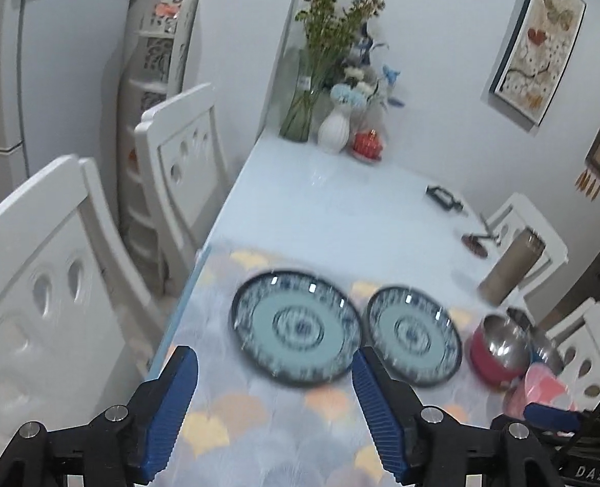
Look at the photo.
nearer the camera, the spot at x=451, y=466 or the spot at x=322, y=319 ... the spot at x=451, y=466
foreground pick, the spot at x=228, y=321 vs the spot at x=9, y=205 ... the spot at x=9, y=205
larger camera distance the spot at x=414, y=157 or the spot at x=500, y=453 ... the spot at x=414, y=157
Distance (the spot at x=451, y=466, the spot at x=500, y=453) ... 20 millimeters
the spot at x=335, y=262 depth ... 539 millimeters
